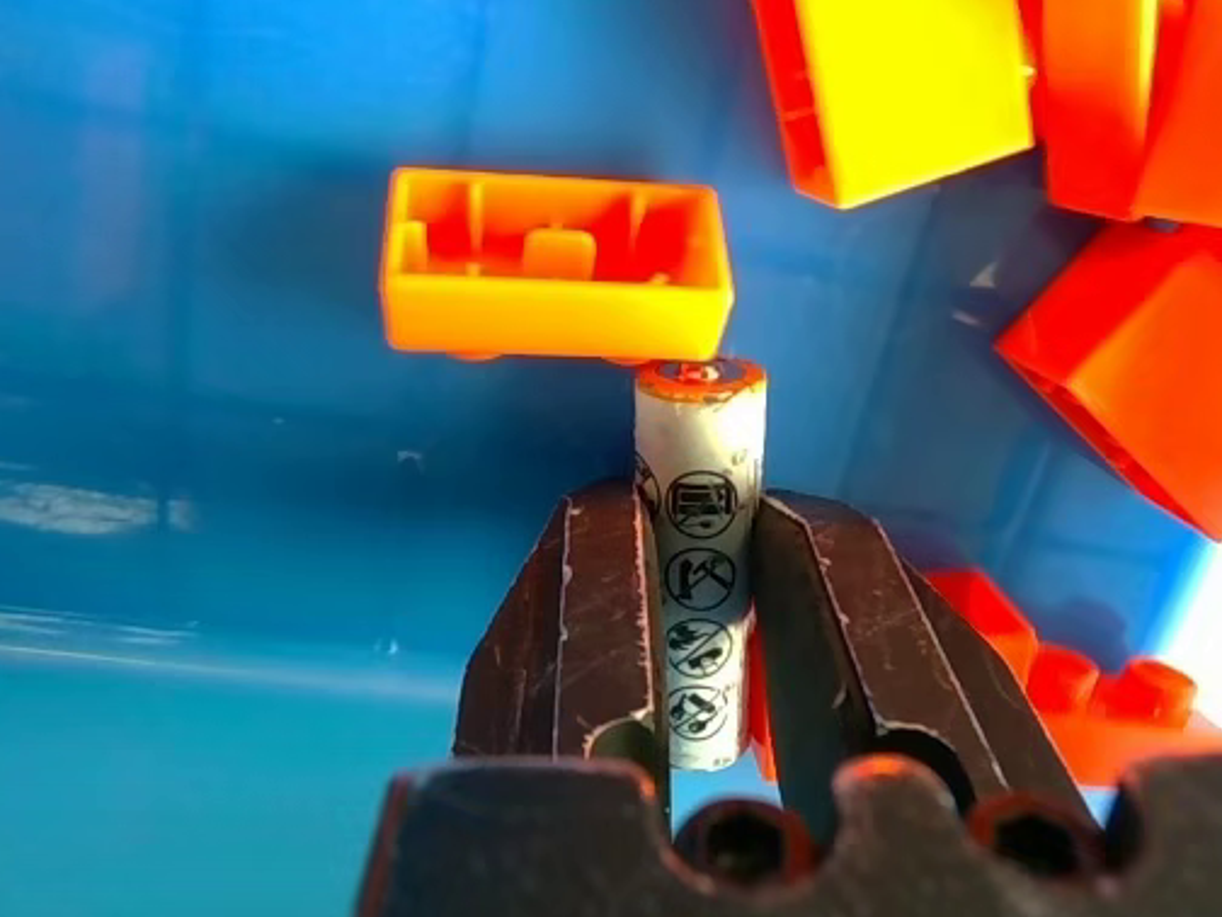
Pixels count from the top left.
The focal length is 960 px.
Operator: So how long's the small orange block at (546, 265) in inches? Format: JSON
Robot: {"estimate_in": 1.2}
